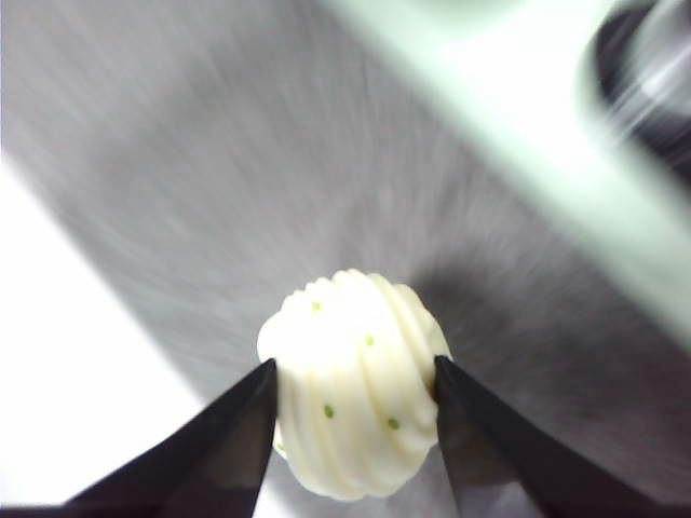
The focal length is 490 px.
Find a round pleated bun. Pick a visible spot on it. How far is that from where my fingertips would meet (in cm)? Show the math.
Where the fingertips would meet: at (358, 374), depth ~ 12.3 cm
Round pleated bun: at (351, 378), depth ~ 11.0 cm
Ahead = object depth - fingertip depth = 11.0 - 12.3 = -1.3 cm
Right of the fingertips ~ -0.2 cm
Down from the fingertips ~ -0.2 cm
Straight-line distance = sqrt(ahead**2 + right**2 + down**2) = sqrt((-1.3)**2 + (-0.2)**2 + (-0.2)**2) = 1.3 cm
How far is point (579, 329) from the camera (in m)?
0.182
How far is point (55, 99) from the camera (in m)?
0.231
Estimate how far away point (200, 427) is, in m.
0.087
